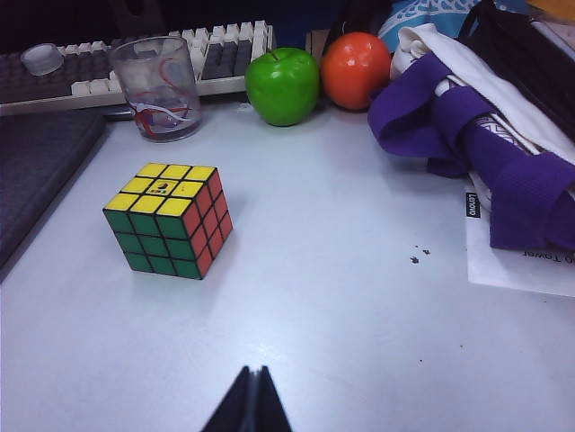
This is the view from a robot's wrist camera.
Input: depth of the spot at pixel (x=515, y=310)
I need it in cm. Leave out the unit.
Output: 24
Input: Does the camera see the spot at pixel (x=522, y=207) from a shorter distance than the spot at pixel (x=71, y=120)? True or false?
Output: True.
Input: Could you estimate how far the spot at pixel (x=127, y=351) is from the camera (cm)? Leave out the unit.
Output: 24
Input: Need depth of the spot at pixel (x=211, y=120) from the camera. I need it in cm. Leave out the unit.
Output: 48
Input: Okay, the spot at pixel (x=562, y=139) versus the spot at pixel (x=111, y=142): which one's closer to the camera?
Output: spot at pixel (x=562, y=139)
